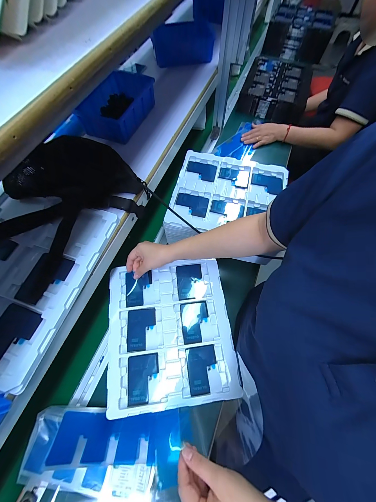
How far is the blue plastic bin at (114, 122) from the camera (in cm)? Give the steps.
Edge pixels: (90, 136), (150, 76)
Physical size ~ 22.0 cm
Size in the image = sqrt((150 - 90)**2 + (136 - 76)**2) = 85 px
Focal length ~ 200 px
Depth = focal length * physical size / size in the image = 200 * 22.0 / 85 = 51.8 cm
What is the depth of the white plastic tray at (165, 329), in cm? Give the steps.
Edge pixels: (173, 262), (173, 409)
Physical size ~ 34.6 cm
Size in the image = 409 - 262 = 147 px
Depth = focal length * physical size / size in the image = 200 * 34.6 / 147 = 47.1 cm
